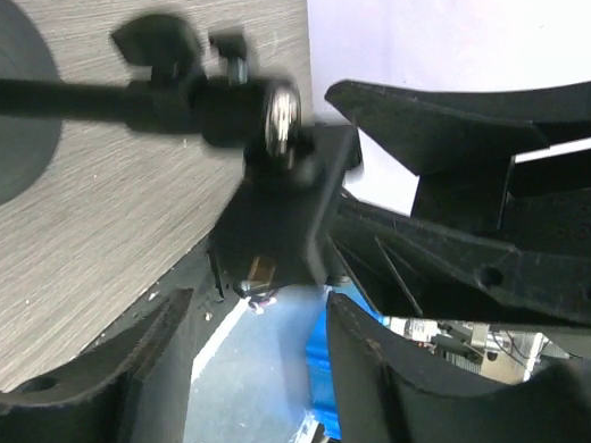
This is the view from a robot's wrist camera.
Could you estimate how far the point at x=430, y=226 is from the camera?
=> 17.5cm
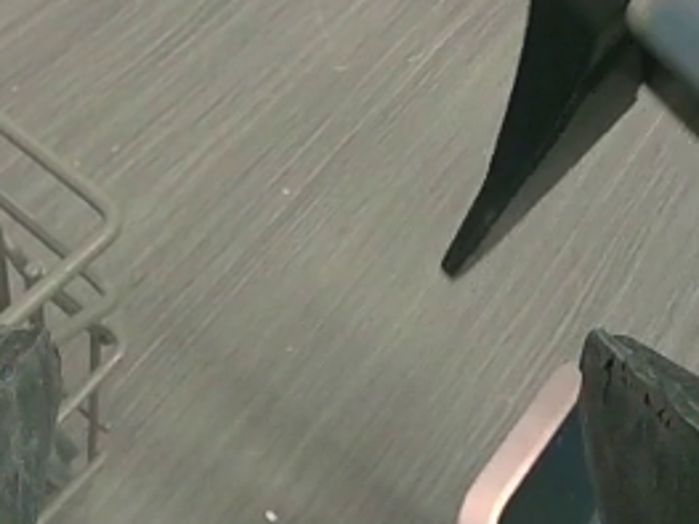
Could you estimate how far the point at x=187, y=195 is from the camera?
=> 53.6cm
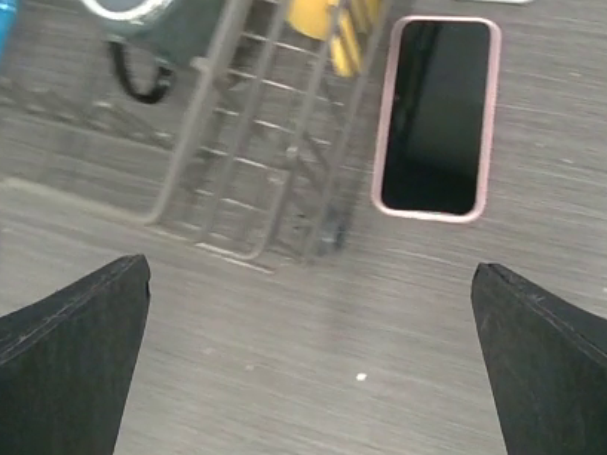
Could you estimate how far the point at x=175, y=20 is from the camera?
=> 35.3cm
